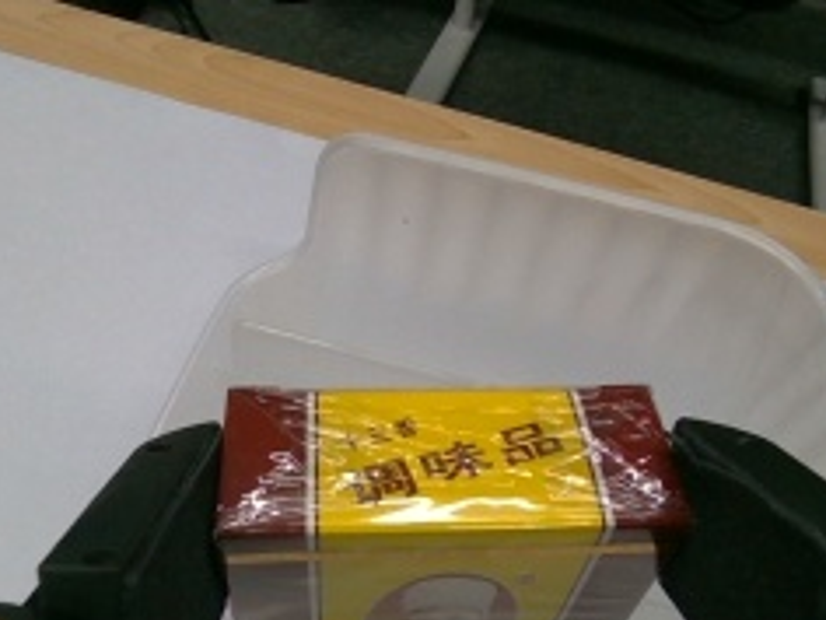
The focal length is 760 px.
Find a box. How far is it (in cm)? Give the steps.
Location: (449, 520)
Endpoints: (233, 590), (649, 586)
Apparent size = sqrt((649 - 233)**2 + (590 - 586)**2) = 416 px
Real size ~ 5.1 cm
Depth = focal length * real size / apparent size = 760 * 5.1 / 416 = 9.3 cm
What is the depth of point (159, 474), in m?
0.082
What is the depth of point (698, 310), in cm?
19.7
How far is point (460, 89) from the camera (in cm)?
150.1
